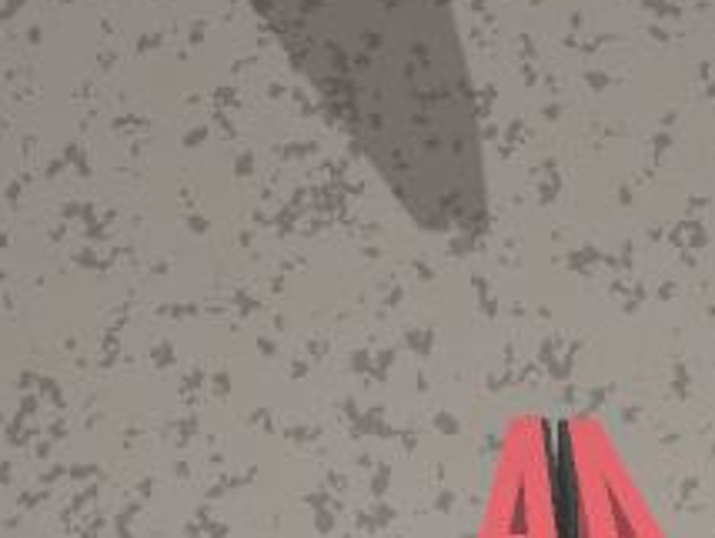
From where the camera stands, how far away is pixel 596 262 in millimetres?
169

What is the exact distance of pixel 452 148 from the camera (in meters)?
0.173

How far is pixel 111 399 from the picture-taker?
178 millimetres

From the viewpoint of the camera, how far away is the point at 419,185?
0.568 ft
